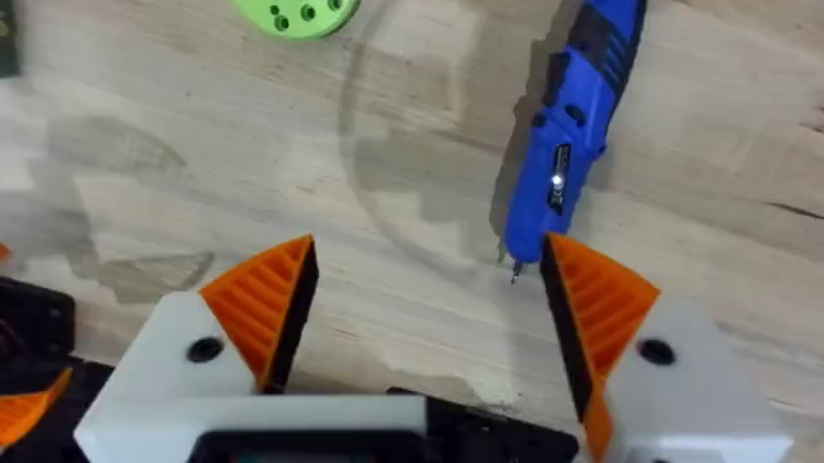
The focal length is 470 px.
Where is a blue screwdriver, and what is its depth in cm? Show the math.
Position in the image: (587, 72)
Edge pixels: (532, 126), (604, 149)
Apparent size = √((604 - 532)² + (149 - 126)²) = 76 px
Actual size ≈ 5.2 cm
Distance from the camera = focal length · actual size / apparent size = 470 · 5.2 / 76 = 32.2 cm
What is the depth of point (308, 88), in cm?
34.6
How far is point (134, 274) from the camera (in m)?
0.41
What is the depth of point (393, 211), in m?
0.38
